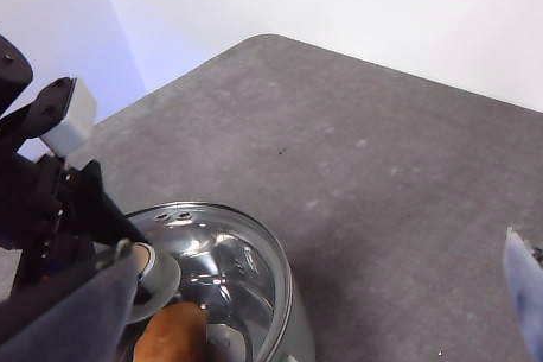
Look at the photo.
Prompt: Check whether the oblong orange-brown potato sits less than 70 cm away from the jaw tips. Return a boolean.
Response: True

